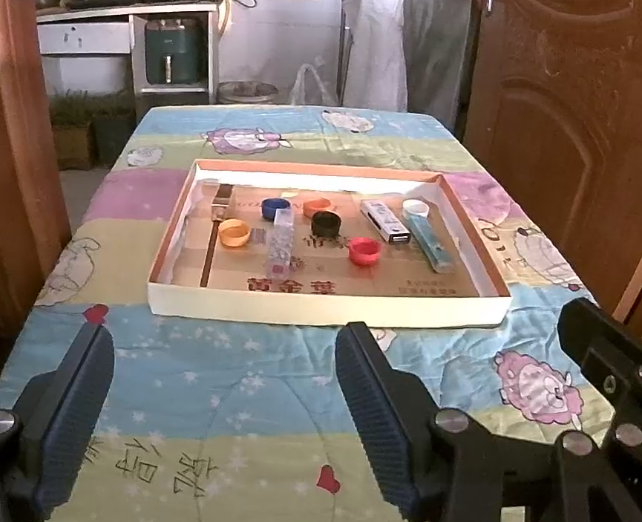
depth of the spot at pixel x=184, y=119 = 0.71 meters.
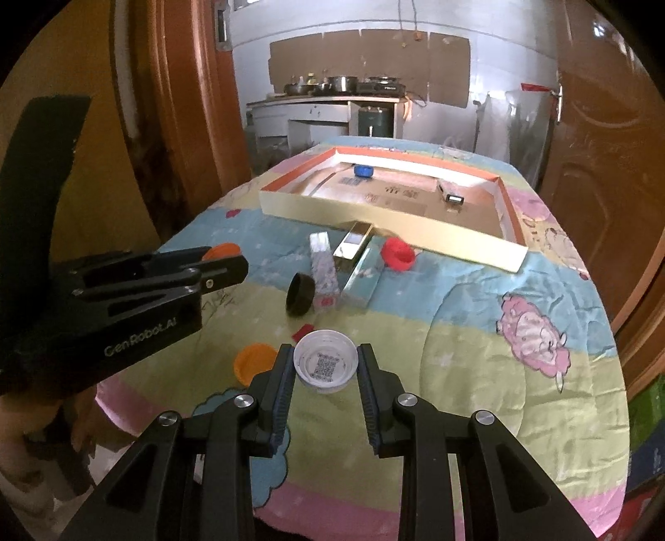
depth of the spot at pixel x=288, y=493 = 0.10 meters.
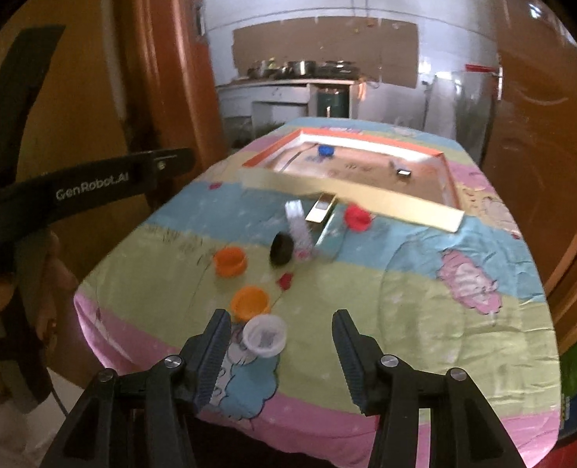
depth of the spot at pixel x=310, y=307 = 0.18 meters.
